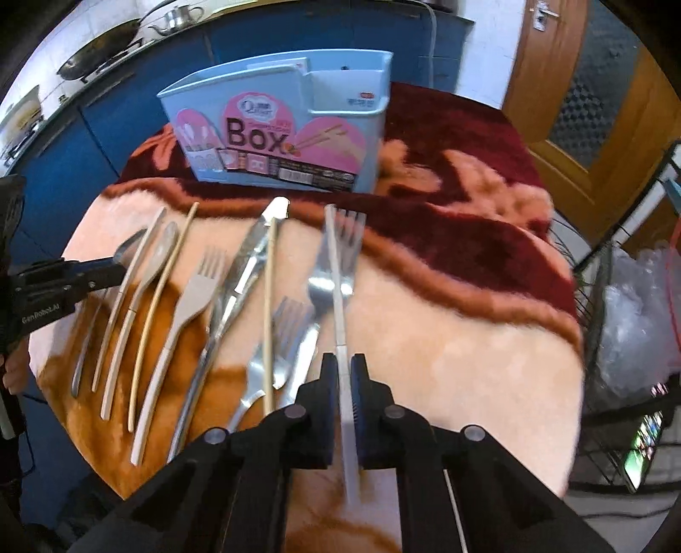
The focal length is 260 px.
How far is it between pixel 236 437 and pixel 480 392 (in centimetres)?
12.6

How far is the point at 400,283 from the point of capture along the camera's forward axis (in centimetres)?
15.8

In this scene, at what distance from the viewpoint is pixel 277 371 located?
0.14 meters

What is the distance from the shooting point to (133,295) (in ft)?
0.53

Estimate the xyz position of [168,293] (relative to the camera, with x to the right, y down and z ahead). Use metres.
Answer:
(-0.127, -0.002, 0.161)

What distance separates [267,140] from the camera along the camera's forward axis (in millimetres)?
163

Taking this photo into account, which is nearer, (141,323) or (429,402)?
(429,402)

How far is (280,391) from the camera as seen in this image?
0.13 meters

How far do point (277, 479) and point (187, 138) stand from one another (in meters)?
0.25

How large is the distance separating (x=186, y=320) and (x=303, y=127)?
0.15 m

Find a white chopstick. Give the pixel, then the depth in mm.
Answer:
(336, 280), 158 mm

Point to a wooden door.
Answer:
(596, 85)

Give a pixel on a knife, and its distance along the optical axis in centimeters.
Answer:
(242, 272), 16.4 centimeters

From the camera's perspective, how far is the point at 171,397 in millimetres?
128

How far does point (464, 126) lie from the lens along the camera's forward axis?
10.06 inches

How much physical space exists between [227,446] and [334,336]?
0.09 m

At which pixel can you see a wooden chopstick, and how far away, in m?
(269, 297), 0.153 m

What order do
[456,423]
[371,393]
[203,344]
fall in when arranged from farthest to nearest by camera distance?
[203,344]
[456,423]
[371,393]

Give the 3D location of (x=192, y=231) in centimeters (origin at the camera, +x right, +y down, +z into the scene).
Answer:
(-12.2, -5.3, 18.5)

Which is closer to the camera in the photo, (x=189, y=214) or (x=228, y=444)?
(x=228, y=444)

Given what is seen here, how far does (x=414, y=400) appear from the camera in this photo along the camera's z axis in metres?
0.13
